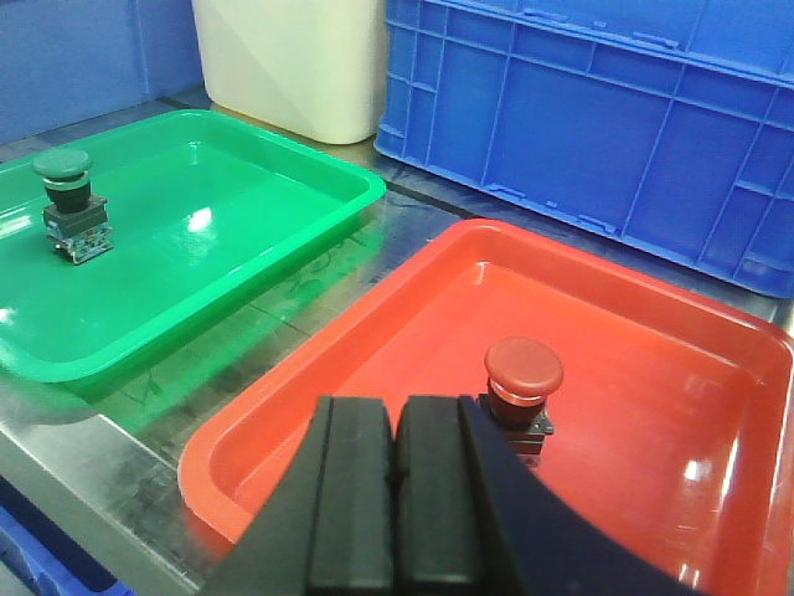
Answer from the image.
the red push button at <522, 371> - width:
3.5 centimetres
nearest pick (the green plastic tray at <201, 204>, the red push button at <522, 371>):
the red push button
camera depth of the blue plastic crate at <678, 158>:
48.7 centimetres
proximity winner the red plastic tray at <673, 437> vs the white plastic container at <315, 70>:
the red plastic tray
